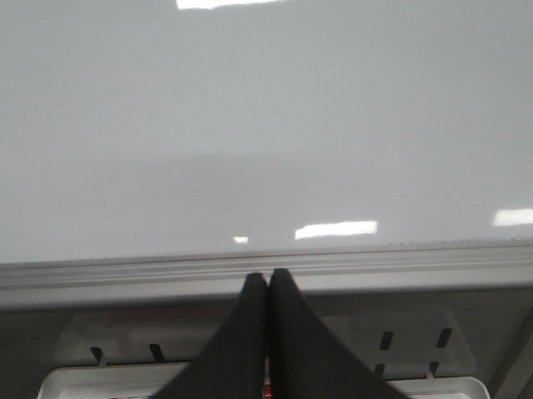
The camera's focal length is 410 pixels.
1. How much approach distance remains between the fingertips and the white tray near [100, 382], in centimetres? Roughly is fine. Return JSON.
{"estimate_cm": 13}
2. need to line up on the white tray near [100, 382], how much each way
Give it in centimetres. Roughly is fine. Return JSON. Positive means right and up.
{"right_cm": -12, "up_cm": -16}
